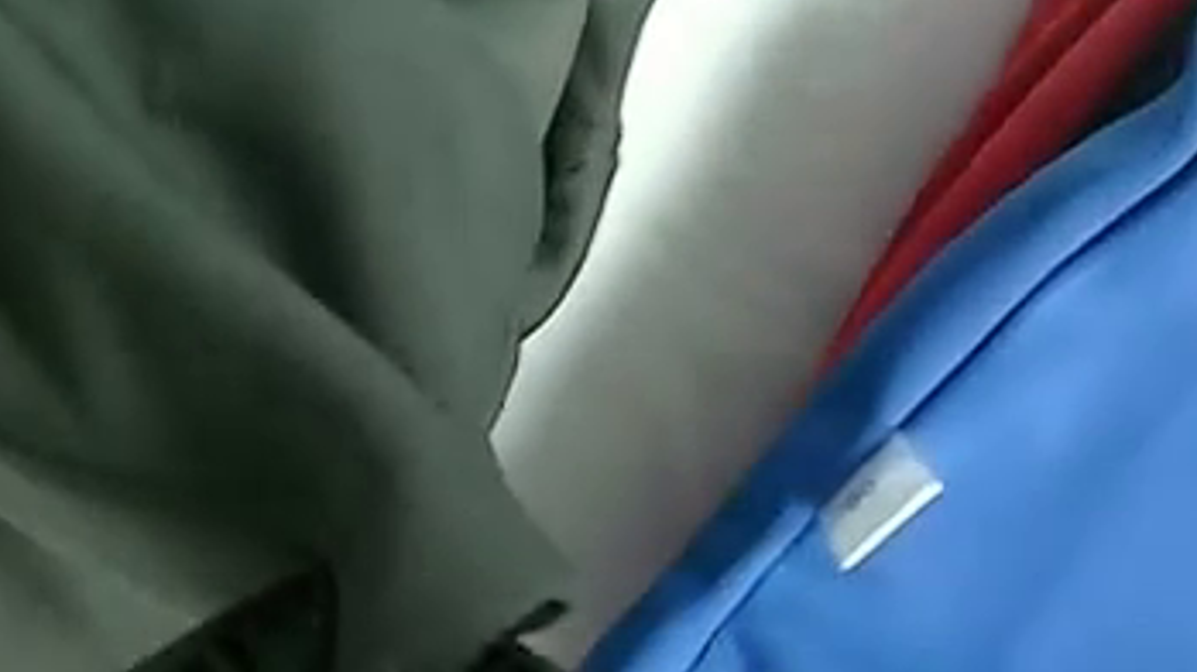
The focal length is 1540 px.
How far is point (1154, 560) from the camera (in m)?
0.185
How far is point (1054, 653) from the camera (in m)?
0.184
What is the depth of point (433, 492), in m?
0.134
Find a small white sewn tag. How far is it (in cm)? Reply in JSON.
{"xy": [890, 485], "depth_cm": 16.8}
